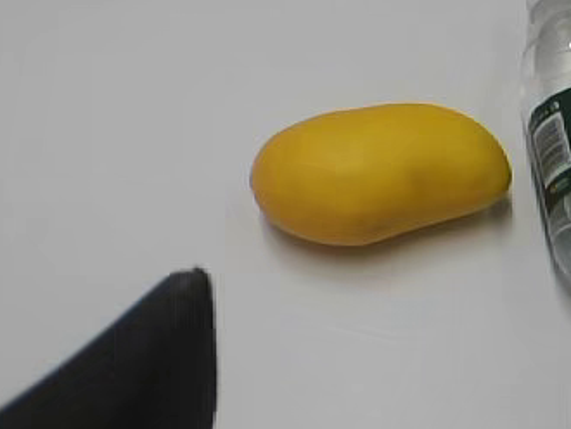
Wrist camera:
**From where the camera is, is point (89, 172) the more distant one compared to the yellow mango at (376, 172)?**
Yep.

**How far away does point (274, 348) sit from the point where this was shot, in cm?**
It's 38.6 cm away.

**Tell me how far into the scene point (234, 25) sits, measured from the camera. (in cm)**
Its depth is about 50.7 cm.

**Estimate how far from the lens point (76, 289) is. (in cm)**
Maybe 41.7 cm.

**Depth of point (127, 132) from the viewer, in cm?**
Around 46.9 cm.

**How far off is point (436, 37) from whoever took this picture, in cm?**
Point (436, 37) sits about 48.0 cm away.

